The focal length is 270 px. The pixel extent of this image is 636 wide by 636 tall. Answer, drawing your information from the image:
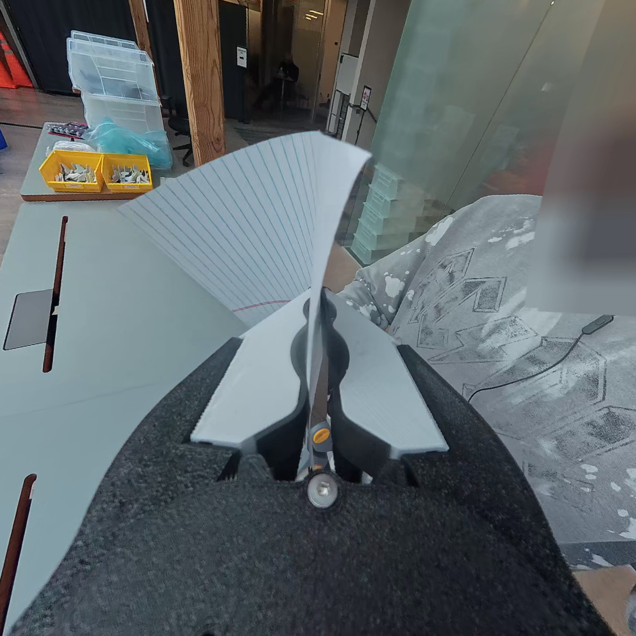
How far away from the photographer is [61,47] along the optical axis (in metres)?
4.497

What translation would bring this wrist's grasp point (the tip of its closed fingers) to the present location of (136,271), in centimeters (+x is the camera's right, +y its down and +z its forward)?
(-73.4, -17.4, 92.5)

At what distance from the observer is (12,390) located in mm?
695

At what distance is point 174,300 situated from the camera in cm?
100.7

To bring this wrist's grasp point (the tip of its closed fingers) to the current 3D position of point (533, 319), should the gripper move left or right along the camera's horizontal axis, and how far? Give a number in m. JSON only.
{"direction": "right", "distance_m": 0.230}

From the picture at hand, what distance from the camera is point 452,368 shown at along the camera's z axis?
33.7 centimetres

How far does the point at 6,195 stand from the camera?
2500 millimetres

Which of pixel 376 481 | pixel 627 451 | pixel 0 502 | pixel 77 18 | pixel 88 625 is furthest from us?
pixel 77 18

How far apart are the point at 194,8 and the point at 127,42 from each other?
83.1cm

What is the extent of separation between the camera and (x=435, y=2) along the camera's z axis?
5.196 feet

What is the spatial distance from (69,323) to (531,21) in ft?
7.485

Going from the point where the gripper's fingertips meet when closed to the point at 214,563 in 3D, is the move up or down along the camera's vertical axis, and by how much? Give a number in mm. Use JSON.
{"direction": "down", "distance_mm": 54}

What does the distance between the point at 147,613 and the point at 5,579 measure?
2.592 feet

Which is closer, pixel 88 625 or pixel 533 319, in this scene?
pixel 88 625

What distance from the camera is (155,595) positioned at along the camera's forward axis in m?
0.040

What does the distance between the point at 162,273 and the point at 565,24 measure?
1999 mm

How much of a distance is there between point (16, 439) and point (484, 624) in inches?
36.90

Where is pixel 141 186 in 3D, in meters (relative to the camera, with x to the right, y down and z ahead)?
(-0.940, -0.701, 1.421)

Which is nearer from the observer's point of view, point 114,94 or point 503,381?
point 503,381

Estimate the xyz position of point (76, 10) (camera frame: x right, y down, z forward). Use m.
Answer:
(-3.899, -4.967, 4.305)

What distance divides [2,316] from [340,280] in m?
2.093

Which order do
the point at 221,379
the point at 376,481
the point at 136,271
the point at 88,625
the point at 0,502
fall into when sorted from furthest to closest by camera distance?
the point at 136,271 → the point at 0,502 → the point at 221,379 → the point at 376,481 → the point at 88,625

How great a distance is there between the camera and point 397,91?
1.959 meters

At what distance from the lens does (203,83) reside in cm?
144.6

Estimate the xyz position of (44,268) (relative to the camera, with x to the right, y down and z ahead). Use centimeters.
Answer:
(-103.1, -18.5, 100.5)

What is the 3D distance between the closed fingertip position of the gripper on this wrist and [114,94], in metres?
2.009

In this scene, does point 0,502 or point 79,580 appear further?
point 0,502
